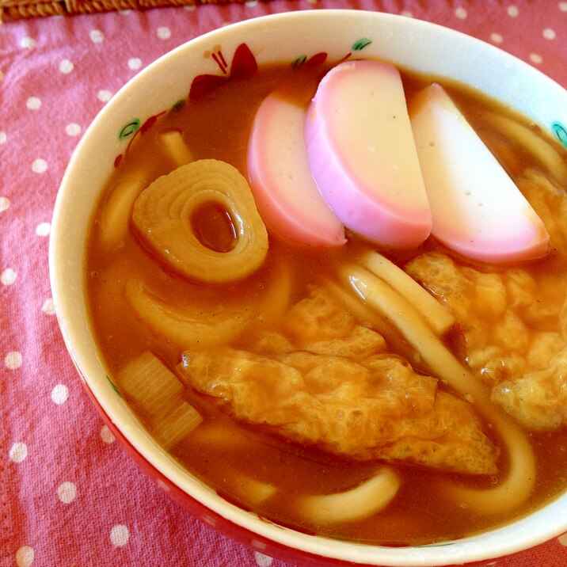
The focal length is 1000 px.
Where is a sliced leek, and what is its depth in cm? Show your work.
Pixel: (180, 215)
Edges: (146, 188), (264, 259)
Apparent span = sqrt((264 - 146)^2 + (259 - 188)^2) = 138 px
True span: about 3.6 cm
Distance from the camera = focal length * true span / apparent span = 1000 * 3.6 / 138 = 26.1 cm
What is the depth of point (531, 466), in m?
0.25
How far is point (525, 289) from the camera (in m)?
0.27
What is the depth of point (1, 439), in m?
0.26
